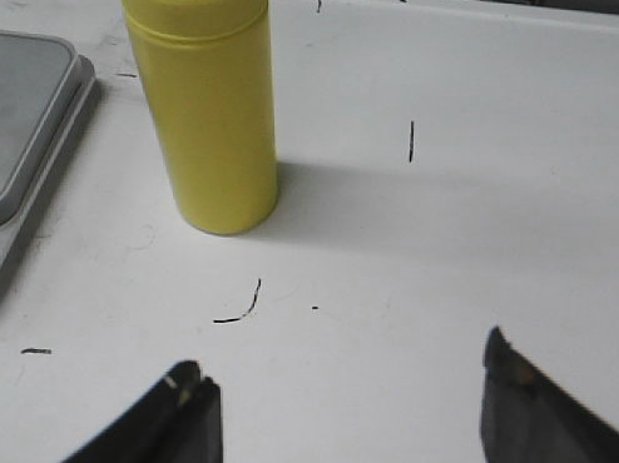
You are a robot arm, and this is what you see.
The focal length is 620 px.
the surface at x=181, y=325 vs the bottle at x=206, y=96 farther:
surface at x=181, y=325
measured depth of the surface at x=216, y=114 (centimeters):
29.3
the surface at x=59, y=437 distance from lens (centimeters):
30.9
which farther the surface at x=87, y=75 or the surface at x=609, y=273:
surface at x=87, y=75
